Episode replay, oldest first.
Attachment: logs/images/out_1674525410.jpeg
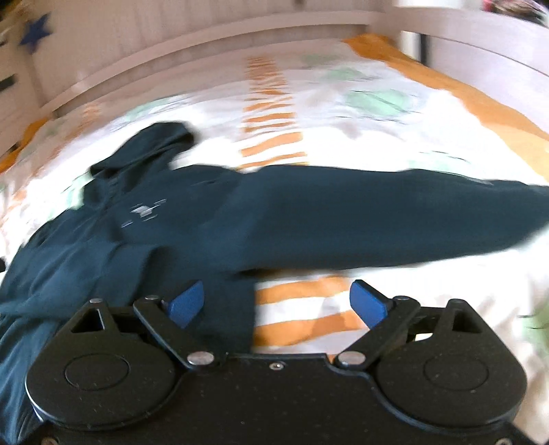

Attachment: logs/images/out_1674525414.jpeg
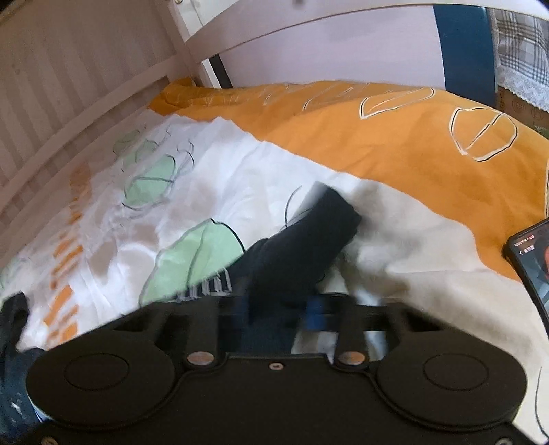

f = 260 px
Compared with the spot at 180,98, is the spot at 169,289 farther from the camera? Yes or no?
no
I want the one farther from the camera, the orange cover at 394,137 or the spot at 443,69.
the spot at 443,69
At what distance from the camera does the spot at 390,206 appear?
15 cm
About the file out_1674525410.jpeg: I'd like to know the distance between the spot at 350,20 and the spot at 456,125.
88 cm
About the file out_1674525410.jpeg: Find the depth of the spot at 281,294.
19 cm
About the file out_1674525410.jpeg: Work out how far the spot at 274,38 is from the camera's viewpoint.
90 cm
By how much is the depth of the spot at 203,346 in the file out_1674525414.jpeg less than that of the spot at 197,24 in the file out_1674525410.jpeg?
76 cm
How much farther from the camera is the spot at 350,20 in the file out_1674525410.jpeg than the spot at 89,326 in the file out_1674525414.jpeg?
61 cm
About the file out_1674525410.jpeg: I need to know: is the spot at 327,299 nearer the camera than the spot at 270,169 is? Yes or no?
yes
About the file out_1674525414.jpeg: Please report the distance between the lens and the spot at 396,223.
14 cm
